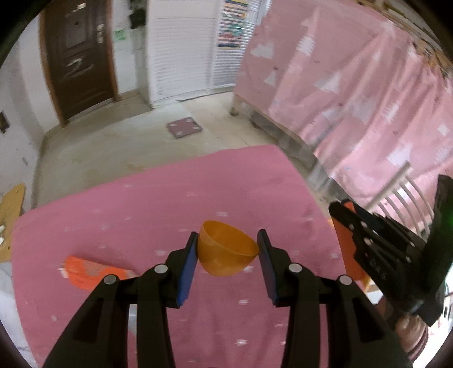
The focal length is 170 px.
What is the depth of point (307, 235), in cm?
23.0
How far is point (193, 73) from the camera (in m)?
1.565
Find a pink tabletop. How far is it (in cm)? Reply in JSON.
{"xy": [141, 209], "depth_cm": 21.3}
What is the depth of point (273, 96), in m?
1.210
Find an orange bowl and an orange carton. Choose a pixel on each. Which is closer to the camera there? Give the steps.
Orange bowl: pixel (226, 252), depth ≈ 9.4 cm
Orange carton: pixel (91, 272), depth ≈ 13.8 cm
Compare the depths: 9.4 < 13.8
Closer: orange bowl
